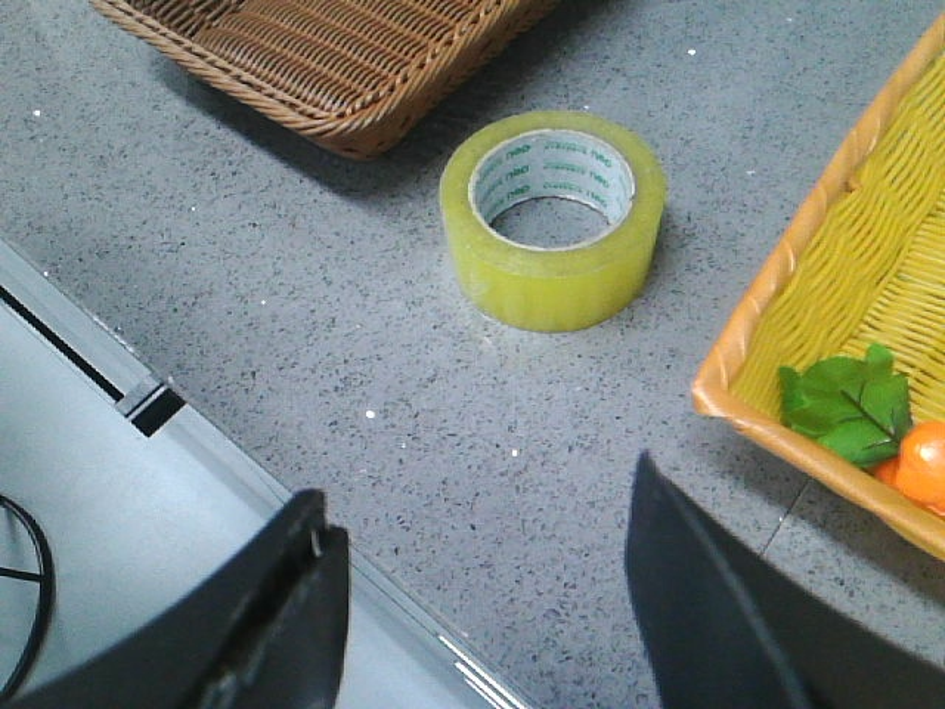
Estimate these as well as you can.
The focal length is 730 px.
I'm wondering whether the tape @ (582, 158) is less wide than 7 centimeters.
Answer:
No
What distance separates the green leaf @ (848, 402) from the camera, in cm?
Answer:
About 28.7 centimeters
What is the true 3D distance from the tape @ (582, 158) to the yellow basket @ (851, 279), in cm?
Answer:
About 14.5 centimeters
